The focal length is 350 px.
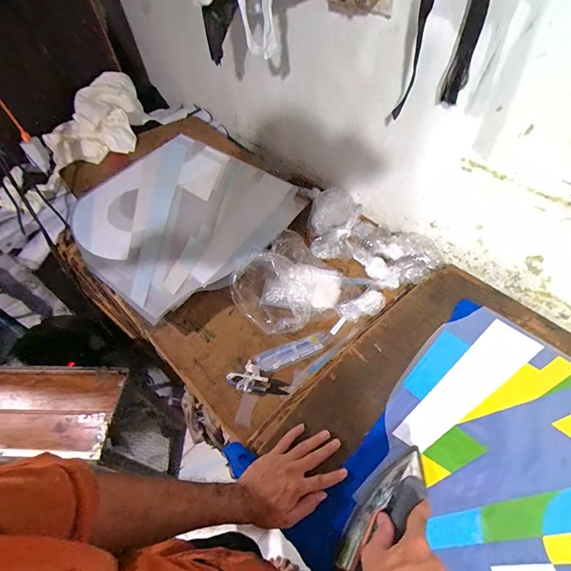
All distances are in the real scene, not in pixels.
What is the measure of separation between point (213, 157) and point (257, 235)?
33.7 centimetres

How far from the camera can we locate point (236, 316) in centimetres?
75.5

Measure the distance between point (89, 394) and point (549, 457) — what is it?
0.992 m

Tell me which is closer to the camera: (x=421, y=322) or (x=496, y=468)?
(x=496, y=468)

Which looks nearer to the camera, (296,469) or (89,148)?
(296,469)

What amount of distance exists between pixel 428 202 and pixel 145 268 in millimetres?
639

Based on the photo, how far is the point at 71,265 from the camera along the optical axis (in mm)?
966

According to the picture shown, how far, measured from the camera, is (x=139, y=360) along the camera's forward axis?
1618 millimetres

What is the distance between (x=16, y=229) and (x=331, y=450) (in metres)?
0.974

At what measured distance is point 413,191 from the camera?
2.530 ft

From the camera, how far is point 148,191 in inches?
36.36

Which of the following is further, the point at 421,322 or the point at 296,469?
the point at 421,322

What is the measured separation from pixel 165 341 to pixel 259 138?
71.2 centimetres

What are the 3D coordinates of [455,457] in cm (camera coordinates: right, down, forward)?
(27.2, 27.4, 56.0)

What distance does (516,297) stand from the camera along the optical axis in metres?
0.746

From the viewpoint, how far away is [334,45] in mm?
709

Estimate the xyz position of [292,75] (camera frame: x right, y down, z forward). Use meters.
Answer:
(0.018, -0.505, 0.841)

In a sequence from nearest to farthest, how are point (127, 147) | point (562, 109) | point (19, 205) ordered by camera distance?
point (562, 109) → point (19, 205) → point (127, 147)

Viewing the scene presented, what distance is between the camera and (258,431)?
2.020ft

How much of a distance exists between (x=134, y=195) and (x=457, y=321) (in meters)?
0.837

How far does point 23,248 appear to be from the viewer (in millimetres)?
966

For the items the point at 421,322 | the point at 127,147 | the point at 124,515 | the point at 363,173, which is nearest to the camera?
the point at 124,515

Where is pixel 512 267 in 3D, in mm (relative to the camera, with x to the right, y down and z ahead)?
(460, -36, 710)
